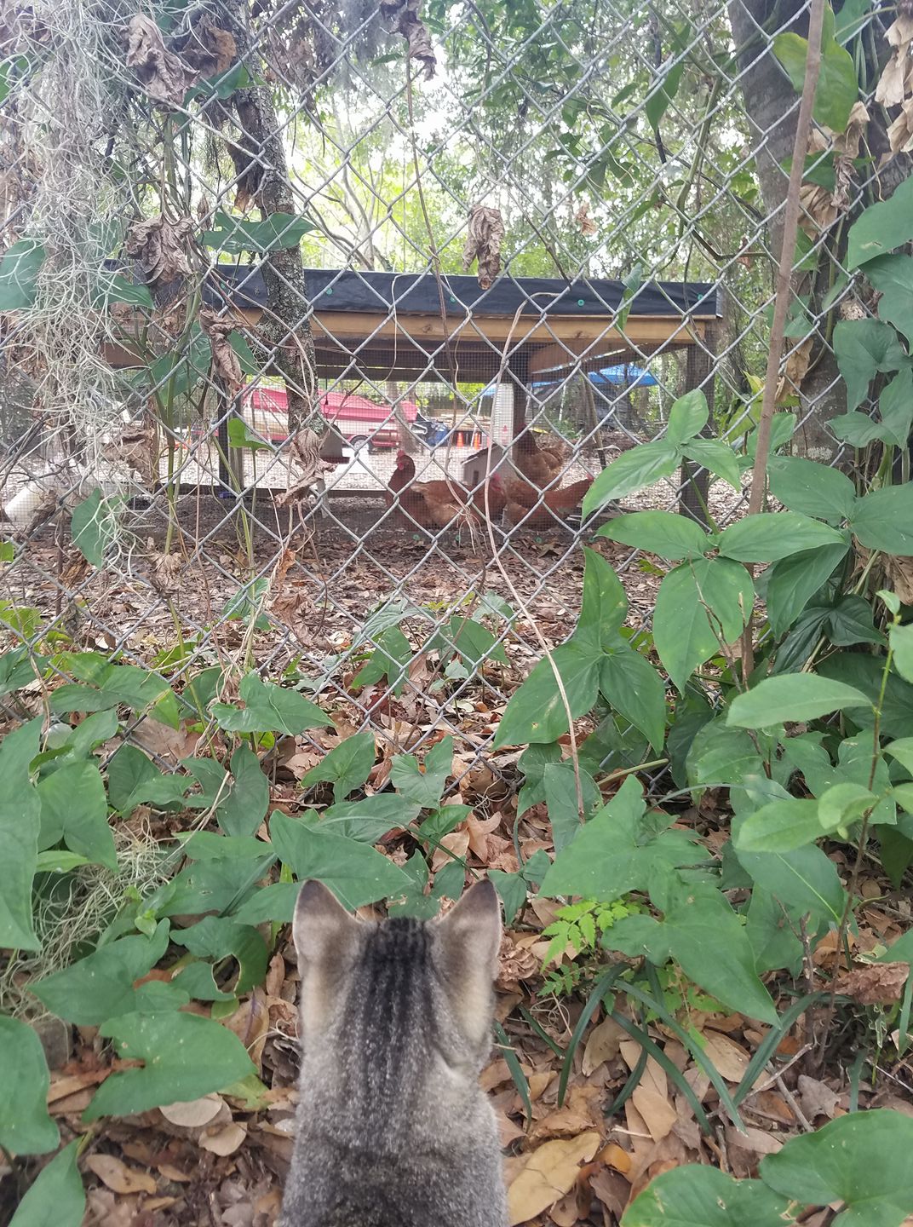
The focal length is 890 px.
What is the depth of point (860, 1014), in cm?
161.6
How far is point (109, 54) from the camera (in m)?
1.63
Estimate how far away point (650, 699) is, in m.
1.73
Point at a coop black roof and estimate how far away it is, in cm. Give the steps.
Position in the image: (467, 293)
Opposite edges: (209, 286), (713, 301)
Size in pixels = √((713 - 209)² + (301 - 286)²) = 504 px
True size ≈ 183.7 cm
Depth = focal length · true size / size in pixels = 890 · 183.7 / 504 = 324.4 cm
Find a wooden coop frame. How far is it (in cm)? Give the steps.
Position in the image: (485, 328)
Opposite edges: (111, 348), (710, 342)
Size in pixels = √((710 - 111)² + (348 - 342)²) = 599 px
True size ≈ 229.2 cm
Depth = focal length · true size / size in pixels = 890 · 229.2 / 599 = 340.5 cm
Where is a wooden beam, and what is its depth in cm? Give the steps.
Position in the image: (504, 331)
Opposite edges: (313, 326), (700, 331)
Size in pixels = √((700 - 313)² + (331 - 326)²) = 387 px
True size ≈ 152.5 cm
Depth = focal length · true size / size in pixels = 890 · 152.5 / 387 = 350.7 cm
